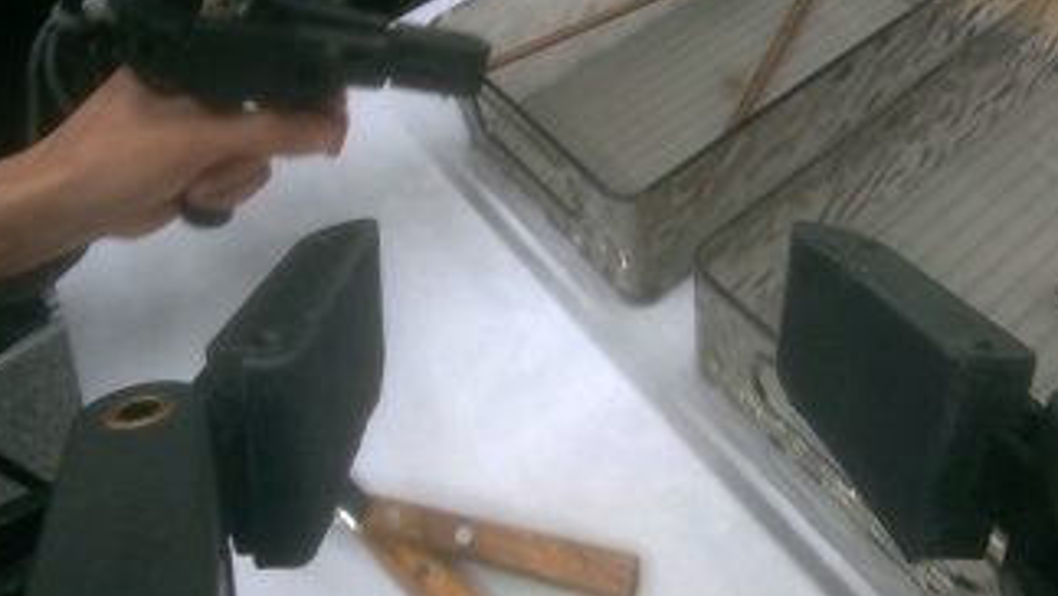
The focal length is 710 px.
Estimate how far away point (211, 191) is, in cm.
29.0
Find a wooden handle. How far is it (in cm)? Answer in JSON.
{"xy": [597, 571], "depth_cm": 24.0}
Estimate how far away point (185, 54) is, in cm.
24.3
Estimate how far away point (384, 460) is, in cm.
29.2
